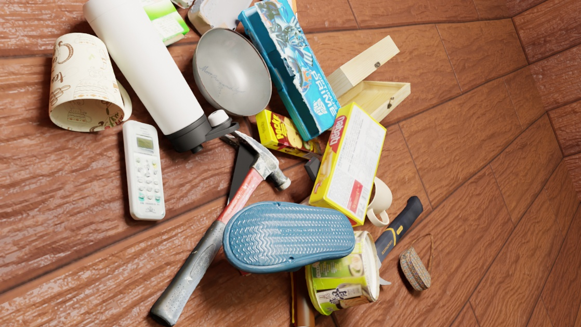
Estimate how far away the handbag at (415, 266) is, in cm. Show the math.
Edges: (419, 237), (418, 291)
Actual span parallel to the image plane ≈ 12.6 cm
Apparent span = √((419 − 418)² + (291 − 237)²) = 54 px
Focal length ≈ 480 px
Distance from the camera = focal length × actual span / apparent span = 480 × 12.6 / 54 = 112.0 cm
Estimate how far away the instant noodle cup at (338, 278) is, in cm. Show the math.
Edges: (306, 285), (380, 262)
Actual span parallel to the image plane ≈ 12.9 cm
Apparent span = √((380 − 306)² + (285 − 262)²) = 77 px
Distance from the camera = focal length × actual span / apparent span = 480 × 12.9 / 77 = 80.4 cm
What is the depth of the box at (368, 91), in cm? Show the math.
Edges: (334, 92), (399, 49)
Actual span parallel to the image plane ≈ 16.3 cm
Apparent span = √((399 − 334)² + (92 − 49)²) = 78 px
Distance from the camera = focal length × actual span / apparent span = 480 × 16.3 / 78 = 100.3 cm
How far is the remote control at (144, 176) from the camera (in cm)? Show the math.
Edges: (139, 121), (148, 220)
Actual span parallel to the image plane ≈ 13.1 cm
Apparent span = √((148 − 139)² + (220 − 121)²) = 99 px
Distance from the camera = focal length × actual span / apparent span = 480 × 13.1 / 99 = 63.5 cm
